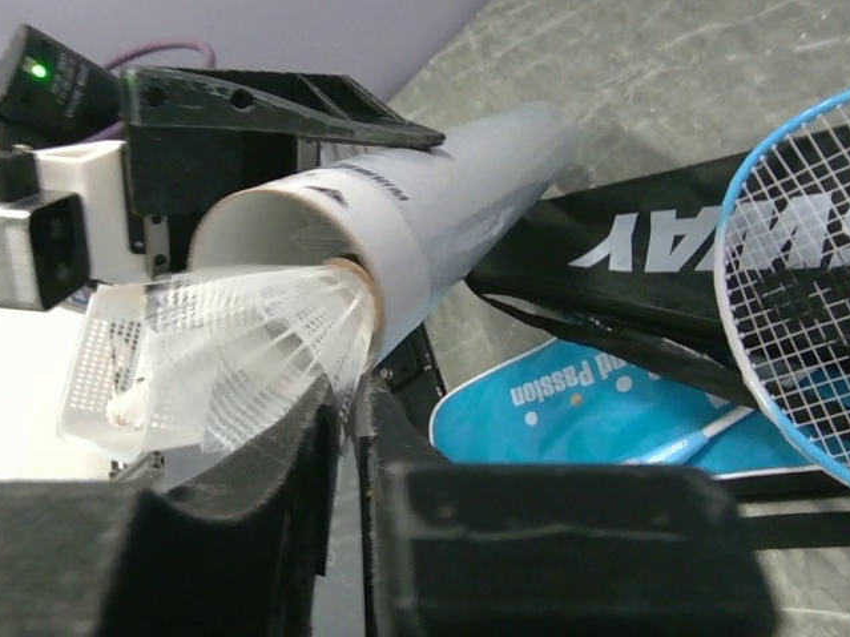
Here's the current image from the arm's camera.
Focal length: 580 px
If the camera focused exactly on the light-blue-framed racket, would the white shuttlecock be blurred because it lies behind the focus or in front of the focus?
In front of the focus.
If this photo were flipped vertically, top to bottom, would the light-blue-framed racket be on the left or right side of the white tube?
Right.
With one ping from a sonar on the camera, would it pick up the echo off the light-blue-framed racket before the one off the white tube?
No.
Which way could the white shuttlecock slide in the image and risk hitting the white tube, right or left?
Right.
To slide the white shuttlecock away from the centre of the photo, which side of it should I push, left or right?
Right.
